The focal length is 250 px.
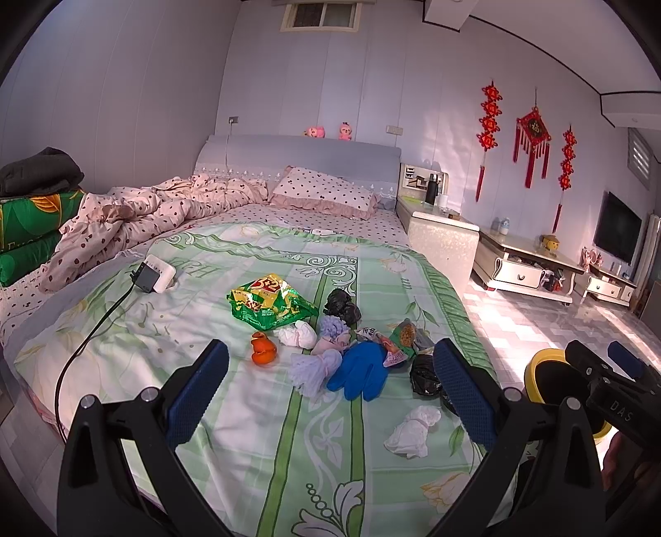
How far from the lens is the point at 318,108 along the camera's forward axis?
7.244ft

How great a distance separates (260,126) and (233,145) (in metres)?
0.380

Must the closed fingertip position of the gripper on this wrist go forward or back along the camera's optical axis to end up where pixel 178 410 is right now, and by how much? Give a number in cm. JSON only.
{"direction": "back", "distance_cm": 7.0}

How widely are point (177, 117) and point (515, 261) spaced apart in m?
3.366

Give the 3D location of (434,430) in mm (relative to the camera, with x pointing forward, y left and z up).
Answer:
(274, -141, -221)

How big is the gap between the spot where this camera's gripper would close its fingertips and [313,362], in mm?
229

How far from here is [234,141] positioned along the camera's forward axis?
2241 mm

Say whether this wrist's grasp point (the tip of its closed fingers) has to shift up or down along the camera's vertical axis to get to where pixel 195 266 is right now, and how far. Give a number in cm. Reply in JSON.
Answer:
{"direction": "up", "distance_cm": 4.1}

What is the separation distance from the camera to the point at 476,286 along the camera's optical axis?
2.056 metres

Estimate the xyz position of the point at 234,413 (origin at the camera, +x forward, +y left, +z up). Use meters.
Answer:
(0.275, 0.128, -0.189)

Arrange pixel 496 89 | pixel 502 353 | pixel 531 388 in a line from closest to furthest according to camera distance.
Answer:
1. pixel 531 388
2. pixel 502 353
3. pixel 496 89

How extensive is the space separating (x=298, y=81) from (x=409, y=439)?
113.15 inches

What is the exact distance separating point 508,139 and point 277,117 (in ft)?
8.232

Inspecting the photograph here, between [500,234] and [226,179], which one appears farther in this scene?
[500,234]

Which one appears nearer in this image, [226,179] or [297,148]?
[226,179]

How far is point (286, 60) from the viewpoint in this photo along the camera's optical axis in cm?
200.9

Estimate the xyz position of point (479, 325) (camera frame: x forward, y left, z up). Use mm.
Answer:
(1466, -992, -381)

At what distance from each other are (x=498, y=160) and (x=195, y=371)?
2977 millimetres

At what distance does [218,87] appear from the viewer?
2120 millimetres

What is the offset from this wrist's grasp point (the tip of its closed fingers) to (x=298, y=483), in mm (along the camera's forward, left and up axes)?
(65, 35, -194)

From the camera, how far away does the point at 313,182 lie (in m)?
1.885

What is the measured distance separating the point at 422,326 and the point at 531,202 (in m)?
2.842

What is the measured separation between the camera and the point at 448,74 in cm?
184.3

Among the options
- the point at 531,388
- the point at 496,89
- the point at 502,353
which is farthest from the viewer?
the point at 496,89

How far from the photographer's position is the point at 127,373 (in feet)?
0.866

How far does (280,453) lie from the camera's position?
23.0 cm

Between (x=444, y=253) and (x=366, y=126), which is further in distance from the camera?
(x=366, y=126)
